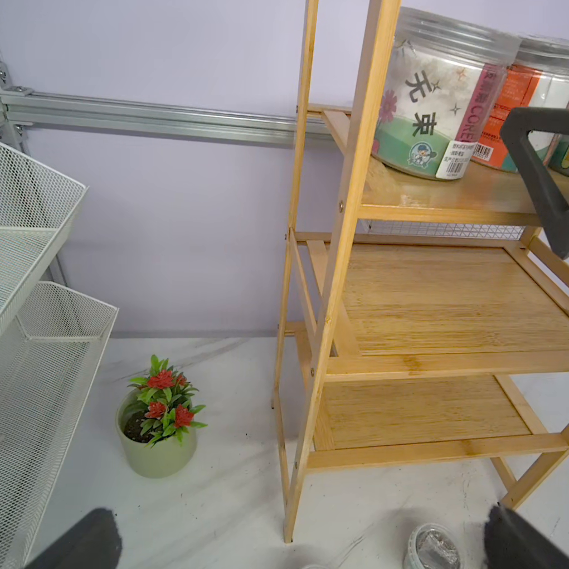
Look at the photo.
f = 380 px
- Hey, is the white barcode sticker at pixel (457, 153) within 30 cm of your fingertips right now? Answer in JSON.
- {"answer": true}
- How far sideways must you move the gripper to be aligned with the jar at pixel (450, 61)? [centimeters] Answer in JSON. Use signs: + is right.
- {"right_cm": 7.6}
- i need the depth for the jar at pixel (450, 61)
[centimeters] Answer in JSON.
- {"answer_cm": 19.7}
